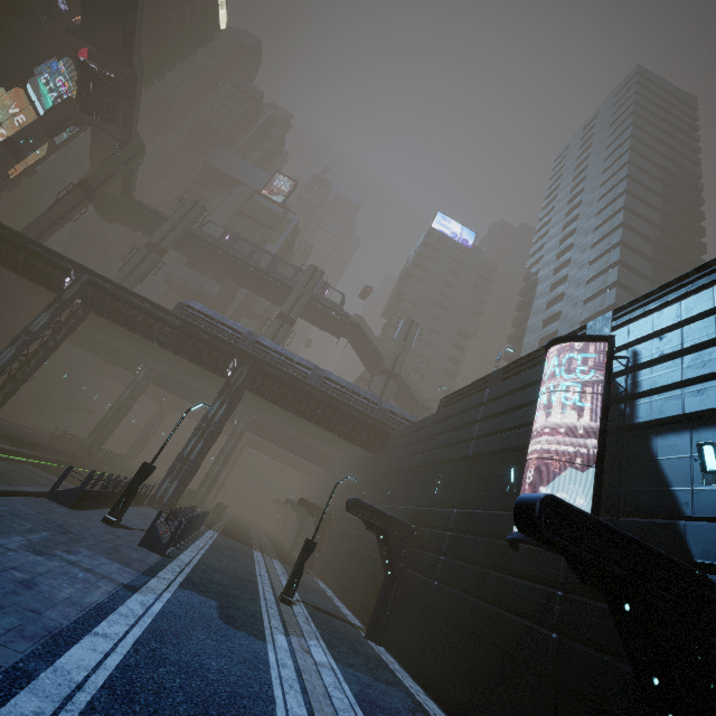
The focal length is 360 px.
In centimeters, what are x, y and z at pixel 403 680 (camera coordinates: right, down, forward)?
(149, 1064, 1180)

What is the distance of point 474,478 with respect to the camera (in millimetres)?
15250

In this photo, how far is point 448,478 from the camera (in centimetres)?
1739

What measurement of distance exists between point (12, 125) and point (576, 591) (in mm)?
61015

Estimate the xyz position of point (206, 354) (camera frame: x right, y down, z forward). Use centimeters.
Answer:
(-1153, -30, 2722)

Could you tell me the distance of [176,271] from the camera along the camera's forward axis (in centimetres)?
5138

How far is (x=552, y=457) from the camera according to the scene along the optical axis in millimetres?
11711

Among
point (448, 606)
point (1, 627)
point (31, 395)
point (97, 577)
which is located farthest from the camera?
point (31, 395)

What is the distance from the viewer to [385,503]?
2338 centimetres

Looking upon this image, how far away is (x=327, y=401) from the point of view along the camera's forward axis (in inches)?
1118

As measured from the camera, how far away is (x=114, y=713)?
4.56 meters

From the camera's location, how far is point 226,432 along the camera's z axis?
5856 cm

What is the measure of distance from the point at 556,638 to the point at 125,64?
52.6m

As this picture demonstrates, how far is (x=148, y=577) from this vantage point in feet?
33.0

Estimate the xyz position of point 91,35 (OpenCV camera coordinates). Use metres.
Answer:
(-25.01, -30.26, 33.56)

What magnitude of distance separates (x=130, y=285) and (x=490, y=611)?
42.1m

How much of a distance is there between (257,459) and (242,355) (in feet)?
180

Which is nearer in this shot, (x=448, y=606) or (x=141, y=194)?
(x=448, y=606)

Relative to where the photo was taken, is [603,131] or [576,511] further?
[603,131]

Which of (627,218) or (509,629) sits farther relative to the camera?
(627,218)

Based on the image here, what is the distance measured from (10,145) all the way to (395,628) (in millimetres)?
50837

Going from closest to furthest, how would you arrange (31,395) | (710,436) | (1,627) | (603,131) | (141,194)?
(1,627) < (710,436) < (31,395) < (603,131) < (141,194)

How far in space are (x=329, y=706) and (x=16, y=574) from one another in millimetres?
6730
